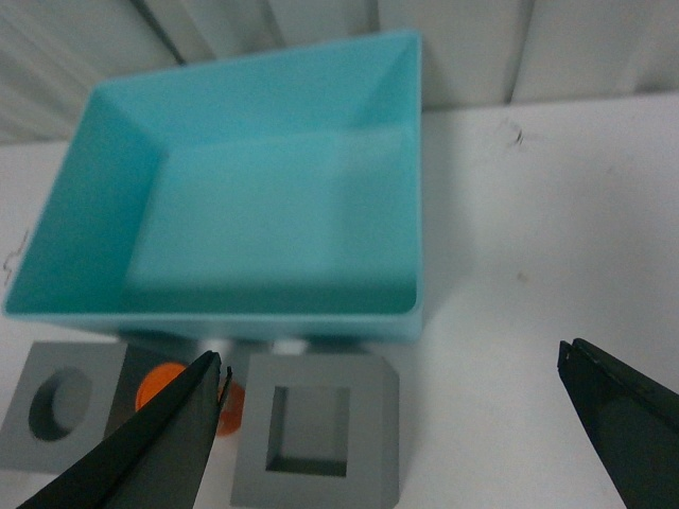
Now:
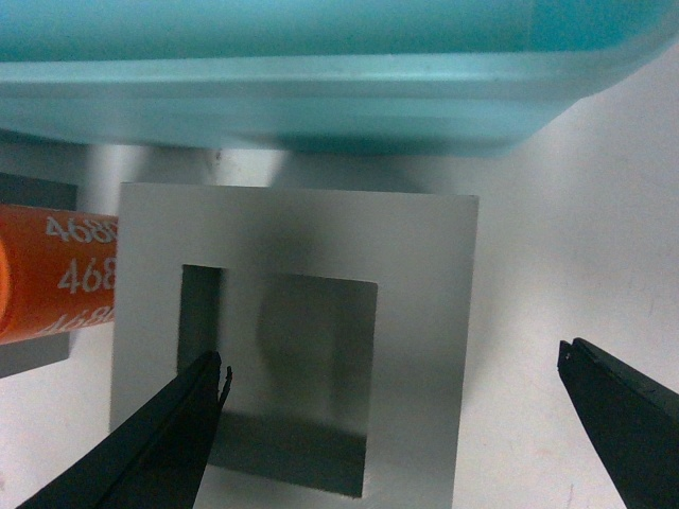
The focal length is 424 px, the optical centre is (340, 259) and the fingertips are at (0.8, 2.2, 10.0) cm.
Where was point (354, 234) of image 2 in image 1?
[340, 370]
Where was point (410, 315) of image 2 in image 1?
[362, 400]
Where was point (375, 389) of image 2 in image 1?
[350, 433]
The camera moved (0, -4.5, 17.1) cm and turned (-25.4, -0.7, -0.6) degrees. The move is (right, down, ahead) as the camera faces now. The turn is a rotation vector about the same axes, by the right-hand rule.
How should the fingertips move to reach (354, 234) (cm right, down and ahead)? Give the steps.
Same point in image 1: (340, 370)
Lens distortion: small
With the camera's turn undone = (340, 370) rotated by (25.4, 0.7, 0.6) degrees = (345, 179)
Disparity in y = 179 - 234 = -55 px
Pixels from centre = 179 - 259 = -80 px
Depth = (focal length * move down - pixels from centre * move ahead) / disparity = (424 * (-4.5) - (-80) * 17.1) / (-55) = (-1908 - (-1368)) / (-55) = -540 / (-55) = 9.8 cm
Right of the camera = (x - centre x) * depth / focal length = (354 - 340) * 9.8 / 424 = 0.3 cm
Down from the camera = (y - centre y) * depth / focal length = (234 - 259) * 9.8 / 424 = -0.6 cm
Offset = (right, down, depth) - fingertips = (0.3, -0.6, 9.8) - (0.8, 2.2, 10.0) = (-0.5, -2.8, -0.2) cm
Between the fingers? no
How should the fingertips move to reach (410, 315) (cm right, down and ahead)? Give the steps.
Same point in image 1: (362, 400)
Lens distortion: small
With the camera's turn undone = (362, 400) rotated by (25.4, 0.7, 0.6) degrees = (366, 207)
Disparity in y = 207 - 315 = -108 px
Pixels from centre = 207 - 259 = -52 px
Depth = (focal length * move down - pixels from centre * move ahead) / disparity = (424 * (-4.5) - (-52) * 17.1) / (-108) = (-1908 - (-889.2)) / (-108) = -1018.8 / (-108) = 9.4 cm
Right of the camera = (x - centre x) * depth / focal length = (410 - 340) * 9.4 / 424 = 1.6 cm
Down from the camera = (y - centre y) * depth / focal length = (315 - 259) * 9.4 / 424 = 1.2 cm
Offset = (right, down, depth) - fingertips = (1.6, 1.2, 9.4) - (0.8, 2.2, 10.0) = (0.8, -1.0, -0.6) cm
Between the fingers? maybe
